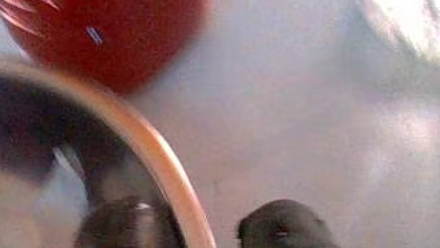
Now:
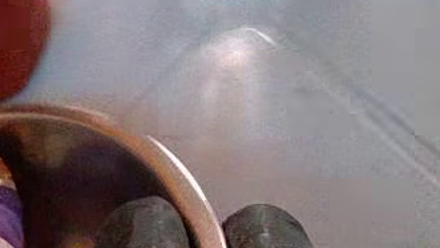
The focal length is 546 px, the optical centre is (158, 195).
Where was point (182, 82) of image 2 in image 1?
[340, 139]
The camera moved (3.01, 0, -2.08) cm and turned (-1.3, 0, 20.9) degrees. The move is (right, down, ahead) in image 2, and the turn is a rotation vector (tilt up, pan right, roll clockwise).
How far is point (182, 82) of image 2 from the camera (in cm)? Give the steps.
Same point in image 1: (340, 139)
Lens distortion: small
With the camera's turn undone = (340, 139) rotated by (1.3, 0, -20.9) degrees = (306, 65)
Parallax in x = 306 - 182 = 124 px
Pixels from centre = 306 - 158 = 148 px
Depth = (focal length * move right - pixels from centre * move ahead) / parallax = (546 * 3.01 - 148 * (-2.08)) / 124 = (1643.46 - (-307.84)) / 124 = 1951.3 / 124 = 15.7 cm
